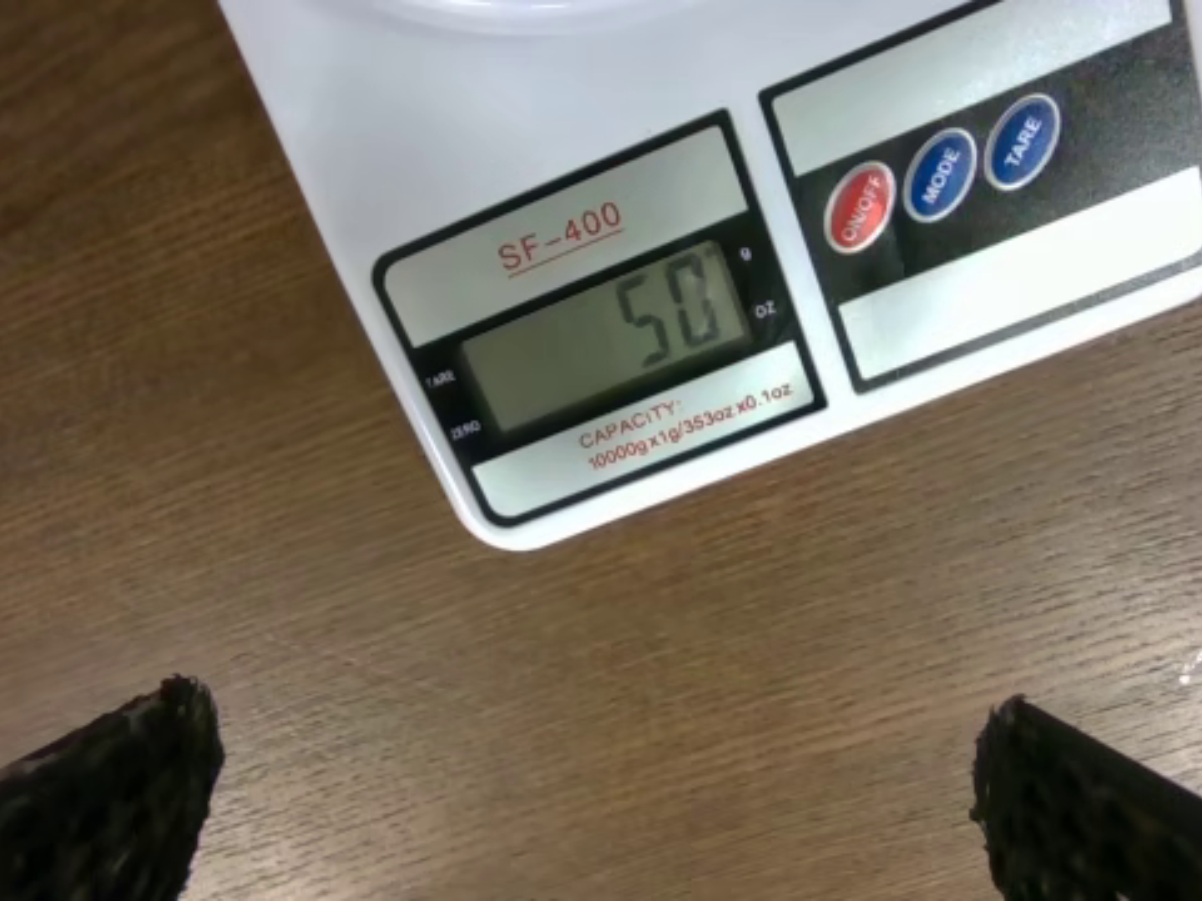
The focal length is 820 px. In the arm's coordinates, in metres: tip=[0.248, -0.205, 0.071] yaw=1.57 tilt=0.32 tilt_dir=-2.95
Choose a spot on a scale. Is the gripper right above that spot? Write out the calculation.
Scale: at (714, 223)
Where the gripper would land: (631, 556)
Offset right in the picture ≈ 0.015 m
Offset up in the picture ≈ 0.067 m
Picture right, in the arm's axes = (cos(yaw), sin(yaw)) = (cos(1.57), sin(1.57)) = (0.001, 1.000)
Picture up, in the arm's axes = (-sin(yaw), cos(yaw)) = (-1.000, 0.001)
Move = offset right × picture right + offset up × picture up = 0.015 × (0.001, 1.000) + 0.067 × (-1.000, 0.001) = (-0.067, 0.015) m
New position = tip + move = (0.248, -0.205) + (-0.067, 0.015) = (0.181, -0.190) m
Length of the move = √((-0.067)² + 0.015²) = 0.069 m
Lined up (within 0.02 m)? 0.069 ≥ 0.02, so no
